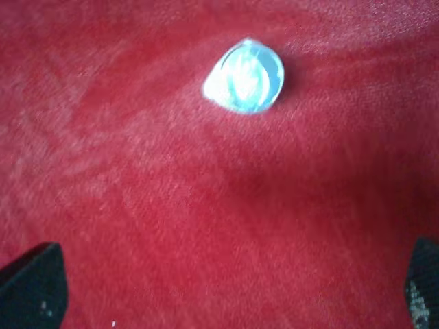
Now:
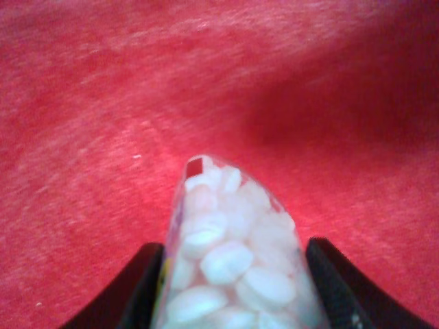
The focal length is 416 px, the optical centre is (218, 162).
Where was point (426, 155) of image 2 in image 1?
[415, 135]
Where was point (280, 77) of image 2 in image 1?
[338, 53]
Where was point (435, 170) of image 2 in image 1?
[418, 148]
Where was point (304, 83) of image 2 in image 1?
[352, 62]
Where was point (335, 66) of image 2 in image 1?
[372, 57]
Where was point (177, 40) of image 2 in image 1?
[282, 10]
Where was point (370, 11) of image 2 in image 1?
[400, 29]
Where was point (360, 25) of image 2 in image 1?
[392, 36]
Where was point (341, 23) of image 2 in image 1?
[382, 31]
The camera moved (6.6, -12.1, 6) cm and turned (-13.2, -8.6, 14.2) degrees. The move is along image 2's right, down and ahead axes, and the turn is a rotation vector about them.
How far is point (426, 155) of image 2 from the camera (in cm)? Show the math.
In image 1: (415, 135)
Lens distortion: small
Corrected for the turn = (415, 135) rotated by (13.2, 8.6, -14.2) degrees = (485, -36)
Disparity in y = -36 − 155 = -191 px
Pixels from centre = -36 − 162 = -198 px
Depth = (focal length × move down − pixels from centre × move ahead) ÷ disparity = (416 × (-12.1) − (-198) × 6) ÷ (-191) = (-5033.6 − (-1188)) ÷ (-191) = -3845.6 ÷ (-191) = 20.1 cm
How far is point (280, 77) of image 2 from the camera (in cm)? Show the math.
In image 1: (338, 53)
Lens distortion: small
Corrected for the turn = (338, 53) rotated by (13.2, 8.6, -14.2) degrees = (377, -107)
Disparity in y = -107 − 77 = -184 px
Pixels from centre = -107 − 162 = -269 px
Depth = (focal length × move down − pixels from centre × move ahead) ÷ disparity = (416 × (-12.1) − (-269) × 6) ÷ (-184) = (-5033.6 − (-1614)) ÷ (-184) = -3419.6 ÷ (-184) = 18.6 cm
